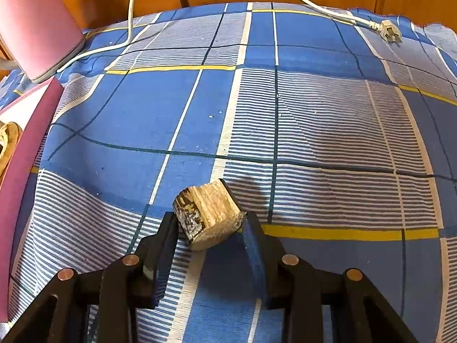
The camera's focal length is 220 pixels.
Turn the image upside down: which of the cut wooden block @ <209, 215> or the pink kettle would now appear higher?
the cut wooden block

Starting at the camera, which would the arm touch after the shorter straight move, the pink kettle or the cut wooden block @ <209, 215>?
the cut wooden block

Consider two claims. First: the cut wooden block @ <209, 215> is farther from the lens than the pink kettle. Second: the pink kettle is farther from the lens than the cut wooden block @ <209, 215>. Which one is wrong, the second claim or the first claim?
the first claim

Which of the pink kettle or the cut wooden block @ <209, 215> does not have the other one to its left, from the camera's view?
the pink kettle

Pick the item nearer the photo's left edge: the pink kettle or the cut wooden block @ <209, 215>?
the pink kettle

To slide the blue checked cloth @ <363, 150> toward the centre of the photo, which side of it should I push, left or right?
right

